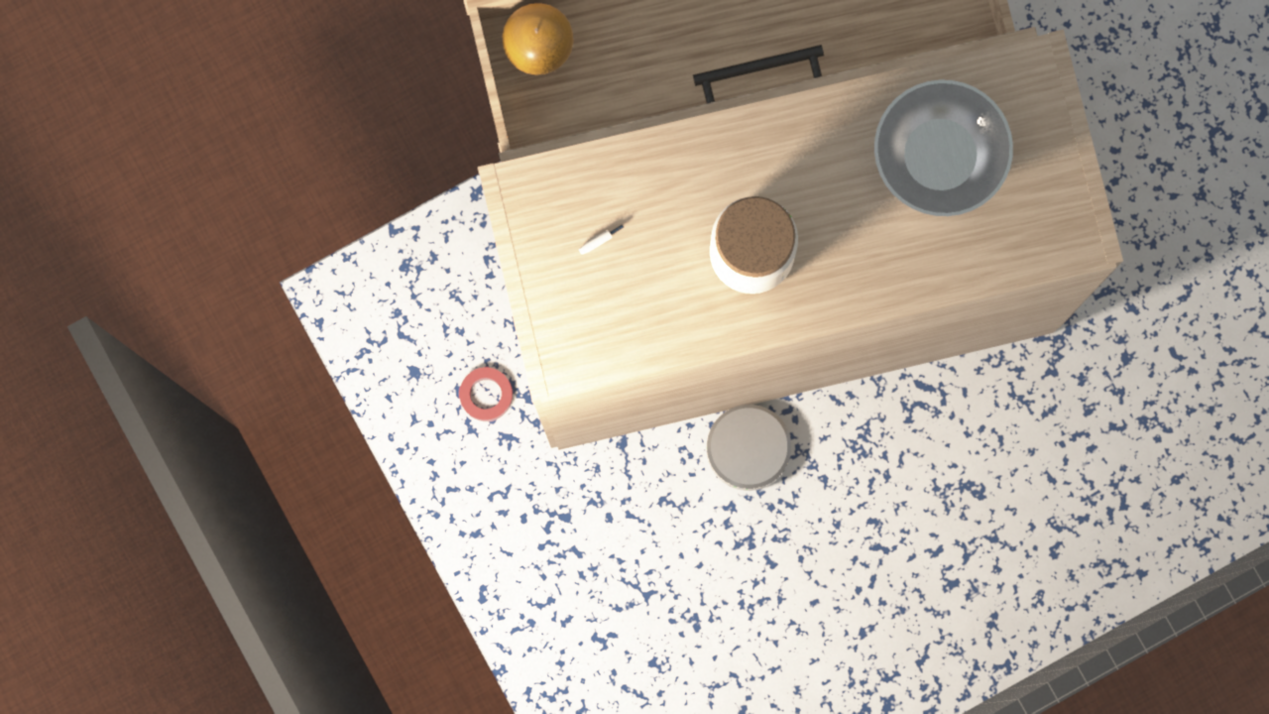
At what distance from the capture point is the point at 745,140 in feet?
9.369

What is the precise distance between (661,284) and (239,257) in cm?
141.3

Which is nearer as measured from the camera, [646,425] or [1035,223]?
[1035,223]

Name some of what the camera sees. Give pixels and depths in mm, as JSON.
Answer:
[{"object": "plug", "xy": [599, 240], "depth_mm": 2839}, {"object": "bowl", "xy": [943, 148], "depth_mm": 2849}]

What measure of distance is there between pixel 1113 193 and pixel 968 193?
20.48 inches

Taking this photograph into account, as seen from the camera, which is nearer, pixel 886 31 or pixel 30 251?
pixel 886 31

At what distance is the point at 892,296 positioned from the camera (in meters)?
2.838

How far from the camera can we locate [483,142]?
4.165 meters

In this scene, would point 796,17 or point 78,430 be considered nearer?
point 796,17

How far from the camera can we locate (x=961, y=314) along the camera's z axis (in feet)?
9.605

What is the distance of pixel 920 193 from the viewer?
283.8cm

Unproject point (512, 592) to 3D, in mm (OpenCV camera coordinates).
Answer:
(-123, 237, 3274)

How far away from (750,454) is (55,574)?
1.216 meters

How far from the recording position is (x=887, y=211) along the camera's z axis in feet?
9.341

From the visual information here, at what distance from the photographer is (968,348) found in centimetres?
325.0

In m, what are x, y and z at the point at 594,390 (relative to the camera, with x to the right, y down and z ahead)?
(-0.035, 0.029, 2.831)

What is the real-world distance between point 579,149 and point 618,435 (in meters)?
0.505

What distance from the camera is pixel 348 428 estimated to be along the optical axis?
4123 mm
